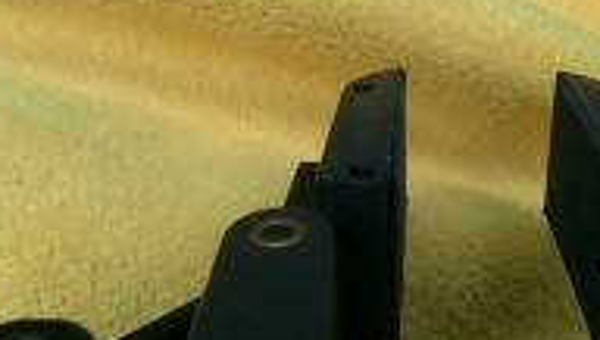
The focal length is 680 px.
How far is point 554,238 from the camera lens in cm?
9.1

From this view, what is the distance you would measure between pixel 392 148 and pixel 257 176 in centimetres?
4.0

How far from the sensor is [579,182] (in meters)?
0.081

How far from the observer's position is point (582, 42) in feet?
0.365

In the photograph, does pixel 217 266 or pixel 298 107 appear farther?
pixel 298 107

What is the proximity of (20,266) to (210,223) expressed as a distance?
0.086 ft

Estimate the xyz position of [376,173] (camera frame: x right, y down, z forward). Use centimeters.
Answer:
(0.8, 0.0, 7.4)

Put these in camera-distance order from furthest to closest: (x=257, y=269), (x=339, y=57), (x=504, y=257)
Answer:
(x=339, y=57) > (x=504, y=257) > (x=257, y=269)

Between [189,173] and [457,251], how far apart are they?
0.044 meters

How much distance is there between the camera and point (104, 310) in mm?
104

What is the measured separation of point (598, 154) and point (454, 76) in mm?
43

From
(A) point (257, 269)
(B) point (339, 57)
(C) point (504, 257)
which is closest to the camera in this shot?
(A) point (257, 269)

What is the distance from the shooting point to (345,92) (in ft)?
0.306

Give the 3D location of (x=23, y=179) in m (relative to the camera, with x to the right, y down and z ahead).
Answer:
(-0.040, 0.001, 0.111)

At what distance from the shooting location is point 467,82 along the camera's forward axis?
11.4 cm

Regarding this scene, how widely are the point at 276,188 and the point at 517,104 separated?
4.3 centimetres

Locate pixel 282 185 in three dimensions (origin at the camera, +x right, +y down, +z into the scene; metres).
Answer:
(-0.002, 0.002, 0.112)

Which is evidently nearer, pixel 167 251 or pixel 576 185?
pixel 576 185

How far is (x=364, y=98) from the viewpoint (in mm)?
92

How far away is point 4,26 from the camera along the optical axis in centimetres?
13.8

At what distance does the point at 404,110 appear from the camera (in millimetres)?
91
